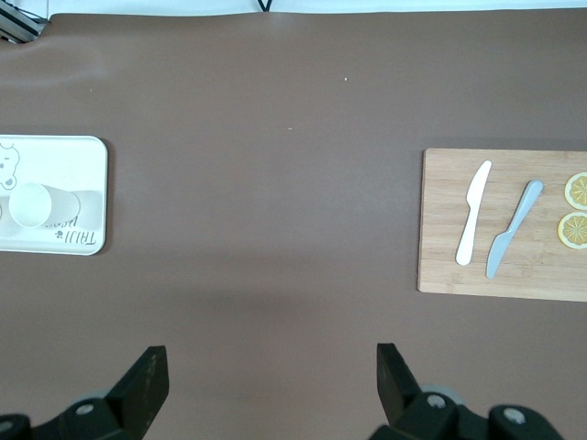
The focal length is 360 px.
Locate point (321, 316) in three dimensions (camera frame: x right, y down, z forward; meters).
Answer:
(0.045, 0.166, 0.618)

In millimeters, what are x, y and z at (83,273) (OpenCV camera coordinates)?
(-400, 99, 665)

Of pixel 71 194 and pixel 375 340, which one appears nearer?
pixel 375 340

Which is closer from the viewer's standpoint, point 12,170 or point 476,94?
point 476,94

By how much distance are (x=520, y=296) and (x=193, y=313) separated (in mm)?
557

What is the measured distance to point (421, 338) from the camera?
23.61 inches

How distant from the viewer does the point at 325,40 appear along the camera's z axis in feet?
2.013

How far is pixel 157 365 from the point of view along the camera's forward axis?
0.138m

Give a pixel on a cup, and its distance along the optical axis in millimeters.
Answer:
(29, 204), 589 millimeters

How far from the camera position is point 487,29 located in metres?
0.584

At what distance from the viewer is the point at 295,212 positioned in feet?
2.038

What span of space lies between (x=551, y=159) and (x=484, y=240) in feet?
0.544

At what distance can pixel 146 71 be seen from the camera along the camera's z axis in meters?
0.649

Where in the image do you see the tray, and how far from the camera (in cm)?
(64, 151), 66.2 cm

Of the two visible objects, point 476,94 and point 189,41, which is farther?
point 189,41

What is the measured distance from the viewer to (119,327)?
65.9cm

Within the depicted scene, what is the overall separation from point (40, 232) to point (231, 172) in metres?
0.390

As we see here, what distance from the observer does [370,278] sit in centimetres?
60.9

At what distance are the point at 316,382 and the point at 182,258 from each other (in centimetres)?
32.5
